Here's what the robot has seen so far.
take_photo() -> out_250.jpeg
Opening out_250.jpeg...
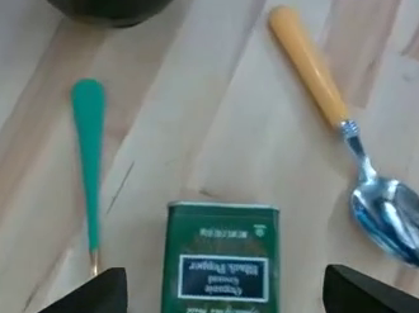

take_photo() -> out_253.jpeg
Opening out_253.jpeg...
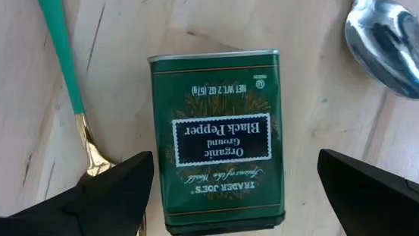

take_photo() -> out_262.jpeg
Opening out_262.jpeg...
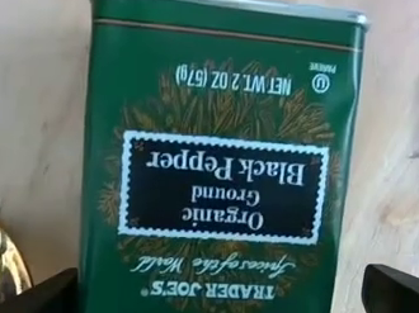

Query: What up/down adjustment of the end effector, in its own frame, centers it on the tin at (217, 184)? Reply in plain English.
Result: The TCP, moving up or down in the tool frame to center on the tin at (217, 184), needs to go 3.2 cm up.
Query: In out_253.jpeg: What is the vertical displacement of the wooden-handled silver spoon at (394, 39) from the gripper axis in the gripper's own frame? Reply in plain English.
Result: In the end effector frame, the vertical misalignment between the approach axis and the wooden-handled silver spoon at (394, 39) is 5.1 cm up.
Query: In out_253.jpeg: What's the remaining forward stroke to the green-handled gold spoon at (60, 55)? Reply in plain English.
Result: Only counting the approach direction, the green-handled gold spoon at (60, 55) is forward of the fingertip plane by 3.4 cm.
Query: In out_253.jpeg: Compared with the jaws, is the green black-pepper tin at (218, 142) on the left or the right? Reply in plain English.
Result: The lateral correction needed for the green black-pepper tin at (218, 142) is to the left.
